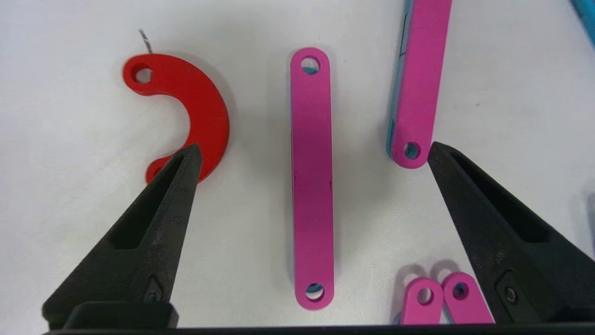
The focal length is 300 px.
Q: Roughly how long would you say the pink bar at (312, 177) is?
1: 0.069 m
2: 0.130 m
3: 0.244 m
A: 2: 0.130 m
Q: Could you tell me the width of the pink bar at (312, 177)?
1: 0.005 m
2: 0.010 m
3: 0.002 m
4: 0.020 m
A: 4: 0.020 m
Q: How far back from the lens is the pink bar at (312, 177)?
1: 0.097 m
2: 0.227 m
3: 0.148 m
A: 3: 0.148 m
